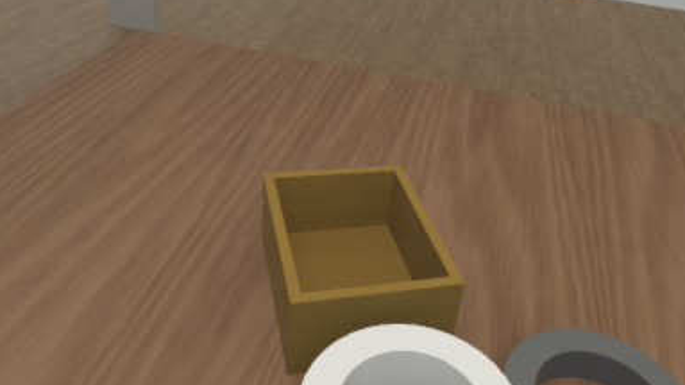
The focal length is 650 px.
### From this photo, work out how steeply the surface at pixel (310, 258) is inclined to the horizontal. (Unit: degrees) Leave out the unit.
0

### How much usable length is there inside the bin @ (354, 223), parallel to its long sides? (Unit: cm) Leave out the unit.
12.2

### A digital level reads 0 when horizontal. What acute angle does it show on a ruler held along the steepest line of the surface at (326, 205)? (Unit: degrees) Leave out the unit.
90

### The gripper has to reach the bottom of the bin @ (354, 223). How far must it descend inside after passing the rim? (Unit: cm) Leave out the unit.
5.2

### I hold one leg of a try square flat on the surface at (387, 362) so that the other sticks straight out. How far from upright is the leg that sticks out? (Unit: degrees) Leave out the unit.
89

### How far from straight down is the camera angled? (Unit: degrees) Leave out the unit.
56

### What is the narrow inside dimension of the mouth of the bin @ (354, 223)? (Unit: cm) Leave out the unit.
9.3

